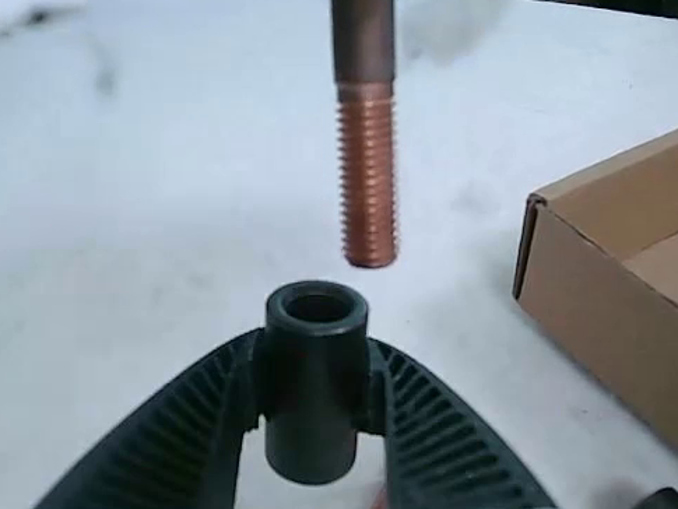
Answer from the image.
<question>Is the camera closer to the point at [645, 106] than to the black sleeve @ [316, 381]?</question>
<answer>nope</answer>
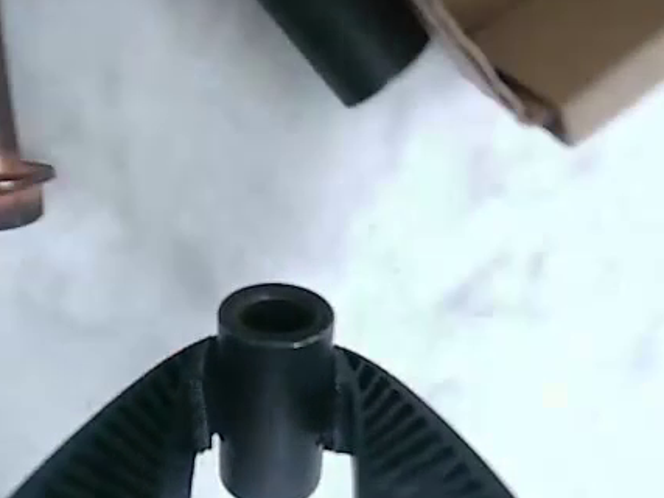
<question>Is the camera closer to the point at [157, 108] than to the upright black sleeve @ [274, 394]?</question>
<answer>nope</answer>
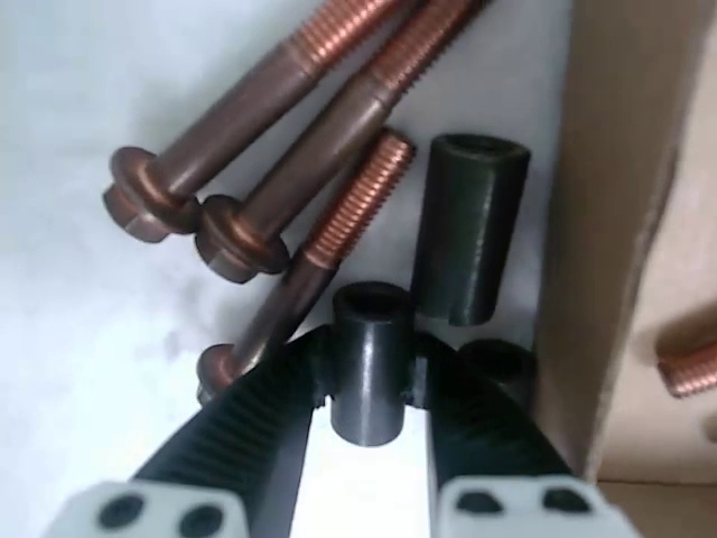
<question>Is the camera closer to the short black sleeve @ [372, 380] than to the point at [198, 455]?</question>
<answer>nope</answer>
